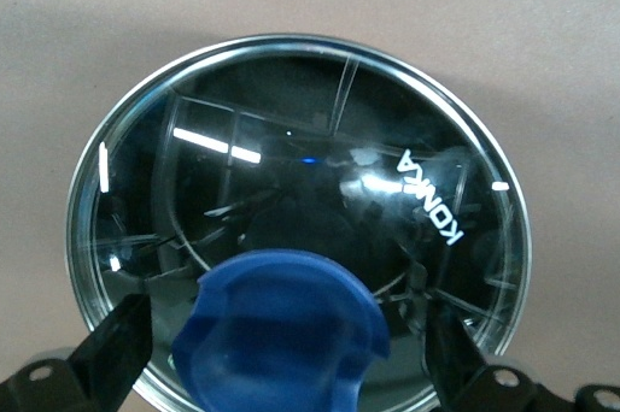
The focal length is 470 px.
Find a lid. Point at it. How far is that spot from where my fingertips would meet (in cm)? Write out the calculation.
Where the fingertips would meet: pixel (289, 325), depth: about 16.4 cm
Lid: pixel (270, 142), depth: about 20.6 cm
Forward = object depth - fingertip depth = 20.6 - 16.4 = 4.2 cm
Right of the fingertips: about -1.1 cm
Down from the fingertips: about -6.5 cm
Total distance = sqrt(forward^2 + right^2 + down^2) = sqrt(4.2^2 + (-1.1)^2 + (-6.5)^2) = 7.8 cm
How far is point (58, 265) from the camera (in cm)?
27.3
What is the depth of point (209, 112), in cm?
19.4
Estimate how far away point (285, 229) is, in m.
0.215
